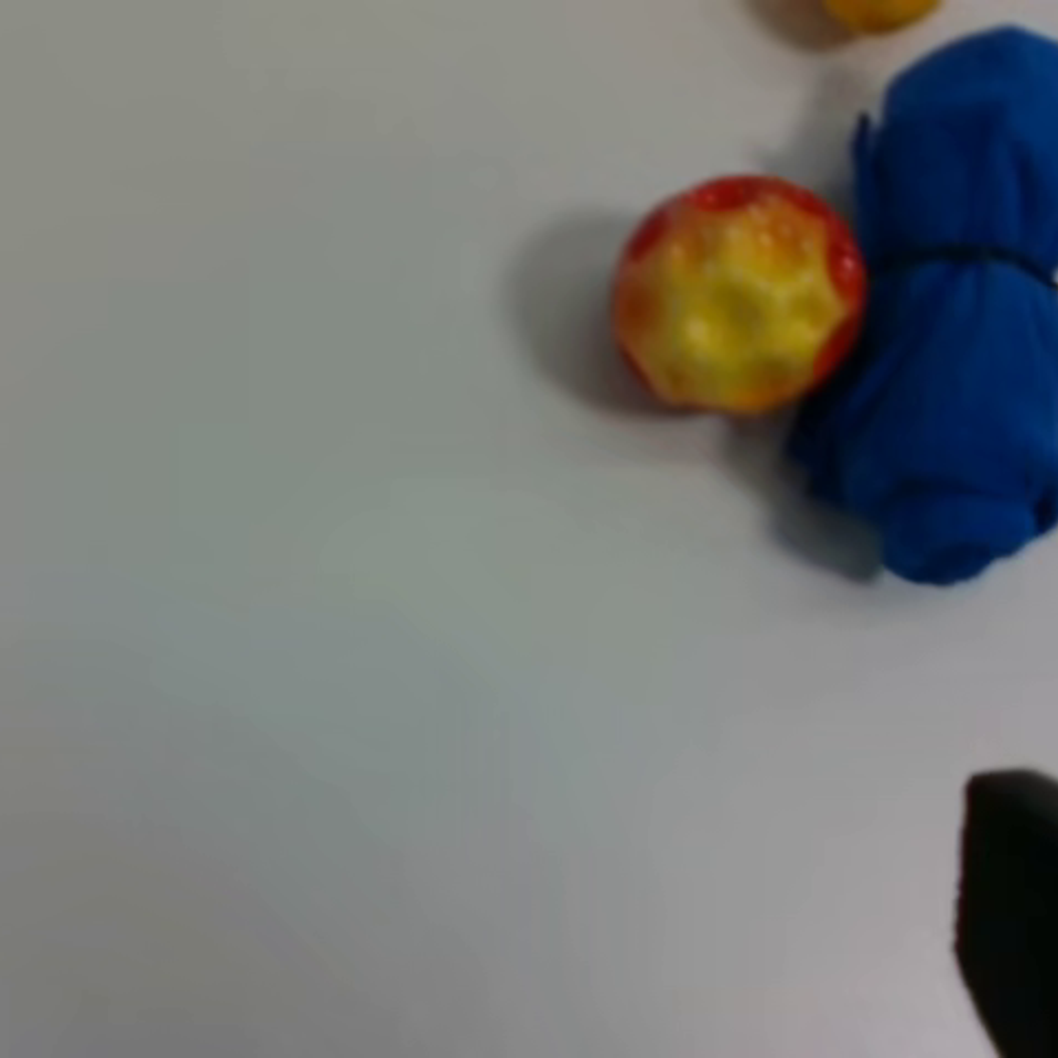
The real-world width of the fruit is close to 67 millimetres.
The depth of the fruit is 358 millimetres.
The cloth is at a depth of 365 millimetres.
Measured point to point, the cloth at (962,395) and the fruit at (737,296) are 68 millimetres apart.
